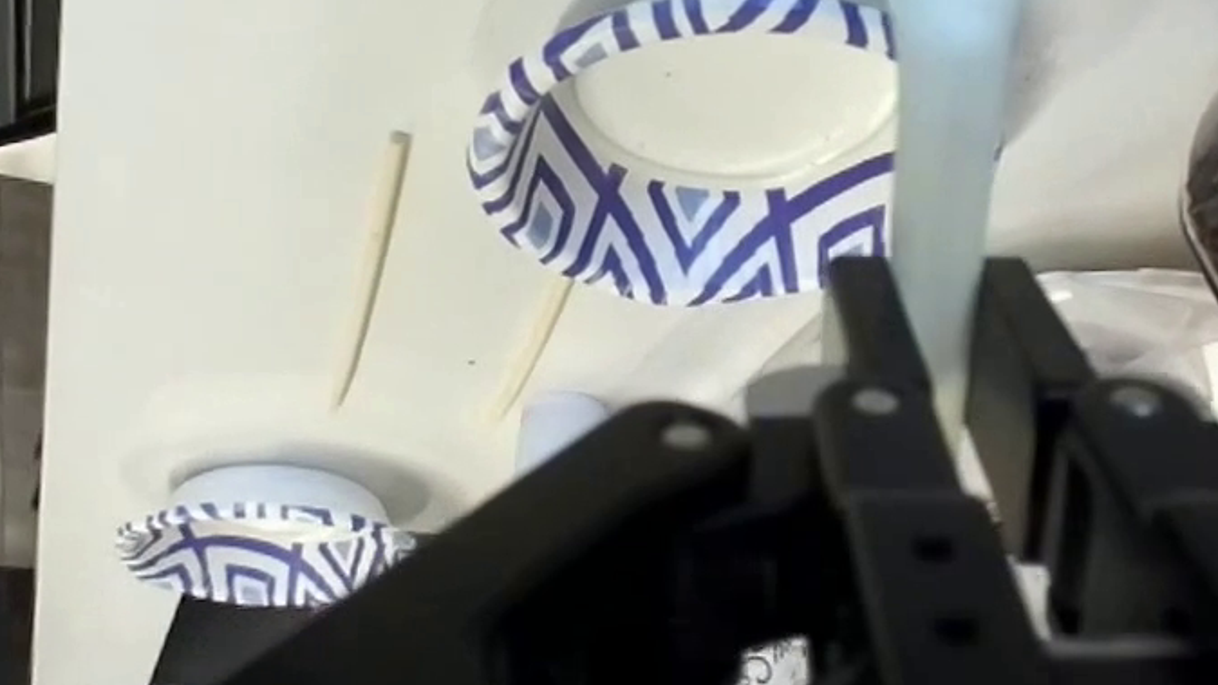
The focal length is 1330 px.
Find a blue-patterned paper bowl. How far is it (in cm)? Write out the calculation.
Pixel: (270, 535)
Edge pixels: (116, 536), (409, 536)
Span in the image = 409 - 116 = 293 px
True span ≈ 13.8 cm
Distance from the camera = focal length × true span / span in the image = 1330 × 13.8 / 293 = 62.6 cm
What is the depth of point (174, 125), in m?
0.42
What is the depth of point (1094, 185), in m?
0.44
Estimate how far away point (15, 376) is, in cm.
271.1
